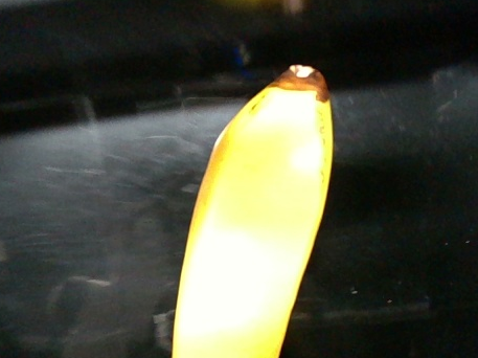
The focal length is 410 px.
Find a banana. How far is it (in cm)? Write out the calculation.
Position in the image: (252, 256)
Endpoints: (185, 252), (300, 280)
Size in pixels = sqrt((300 - 185)^2 + (280 - 252)^2) = 118 px
True size: about 3.2 cm
Distance from the camera = focal length * true size / size in pixels = 410 * 3.2 / 118 = 11.1 cm
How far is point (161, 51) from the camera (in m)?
0.16
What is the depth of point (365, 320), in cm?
18.5
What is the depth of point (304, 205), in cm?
10.8
